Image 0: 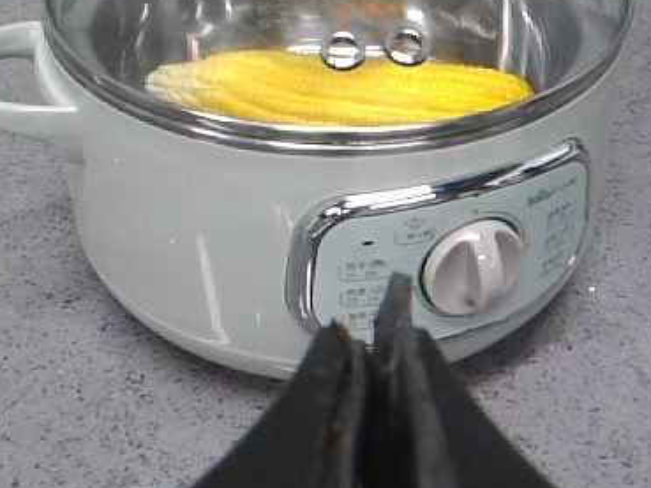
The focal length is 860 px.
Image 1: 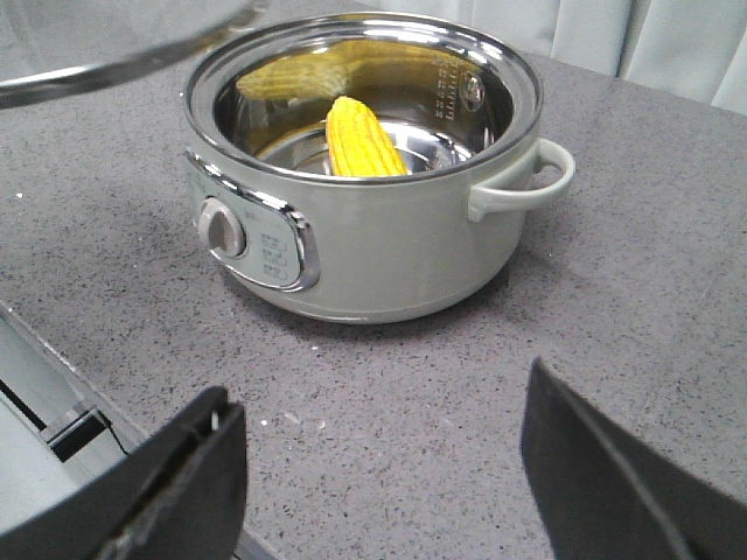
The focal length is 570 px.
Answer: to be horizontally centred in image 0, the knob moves left.
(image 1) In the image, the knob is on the left.
